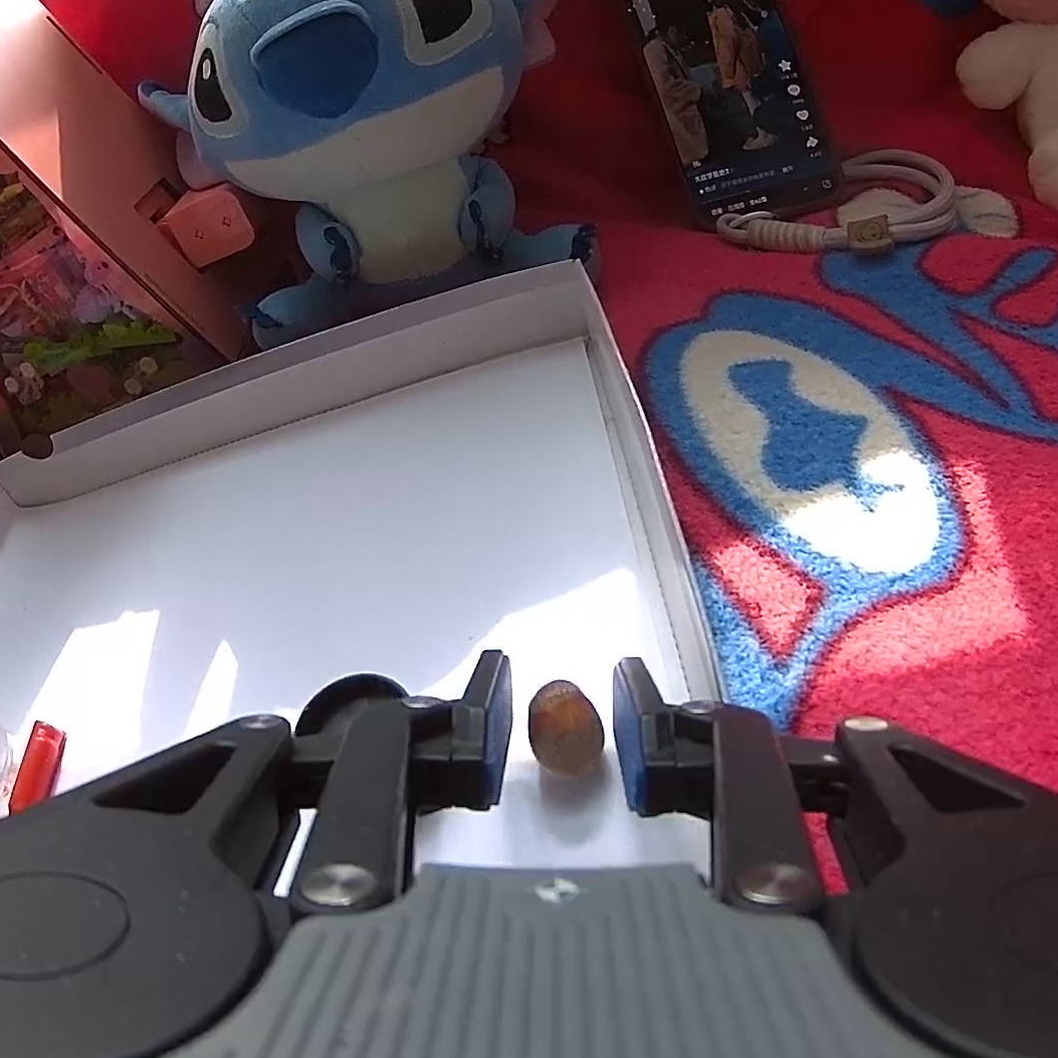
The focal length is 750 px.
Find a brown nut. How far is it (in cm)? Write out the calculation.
Position in the image: (566, 726)
Edges: (530, 747), (597, 714)
Span in pixels = sqrt((597 - 530)**2 + (747 - 714)**2) = 75 px
True span ~ 1.7 cm
Distance = focal length * true span / span in pixels = 750 * 1.7 / 75 = 17.0 cm
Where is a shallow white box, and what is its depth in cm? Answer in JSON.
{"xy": [409, 490], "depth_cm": 24.8}
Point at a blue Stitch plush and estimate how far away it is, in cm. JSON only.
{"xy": [365, 55], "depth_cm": 23.4}
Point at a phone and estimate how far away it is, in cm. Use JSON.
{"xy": [727, 73], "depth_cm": 31.4}
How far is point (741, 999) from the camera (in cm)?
4.3
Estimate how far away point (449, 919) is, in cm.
5.2
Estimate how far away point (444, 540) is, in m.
0.229
